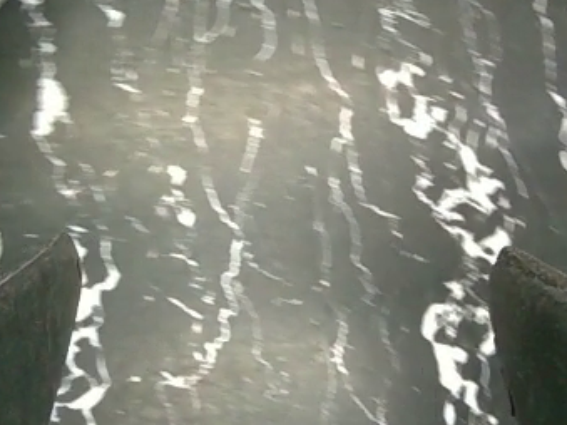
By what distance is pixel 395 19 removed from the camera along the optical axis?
1.264ft

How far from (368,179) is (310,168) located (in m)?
0.03

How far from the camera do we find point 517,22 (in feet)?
1.33

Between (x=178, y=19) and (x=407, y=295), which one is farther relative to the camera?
(x=407, y=295)

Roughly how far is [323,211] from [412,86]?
0.277 ft

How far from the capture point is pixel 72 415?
351mm

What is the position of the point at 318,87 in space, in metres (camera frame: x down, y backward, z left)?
(-0.065, -0.376, -0.019)

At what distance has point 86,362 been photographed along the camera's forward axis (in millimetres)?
351

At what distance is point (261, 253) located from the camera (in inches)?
14.63

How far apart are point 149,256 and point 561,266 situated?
234mm

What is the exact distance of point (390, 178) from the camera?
1.274 feet

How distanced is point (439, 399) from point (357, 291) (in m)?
0.08

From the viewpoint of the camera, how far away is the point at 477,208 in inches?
15.83

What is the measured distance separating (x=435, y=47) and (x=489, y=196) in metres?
0.09

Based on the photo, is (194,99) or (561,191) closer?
(194,99)

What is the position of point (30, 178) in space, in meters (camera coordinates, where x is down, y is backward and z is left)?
(-0.016, -0.341, 0.119)

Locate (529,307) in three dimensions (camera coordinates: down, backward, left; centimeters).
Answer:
(1.6, -12.2, -4.2)

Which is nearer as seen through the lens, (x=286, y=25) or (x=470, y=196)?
(x=286, y=25)

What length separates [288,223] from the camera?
0.38 m

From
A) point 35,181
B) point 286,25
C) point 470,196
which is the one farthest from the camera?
point 470,196

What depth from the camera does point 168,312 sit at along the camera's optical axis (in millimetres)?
361

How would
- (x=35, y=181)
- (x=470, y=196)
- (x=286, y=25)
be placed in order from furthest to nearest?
(x=470, y=196) → (x=286, y=25) → (x=35, y=181)

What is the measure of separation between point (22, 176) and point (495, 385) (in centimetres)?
27.6
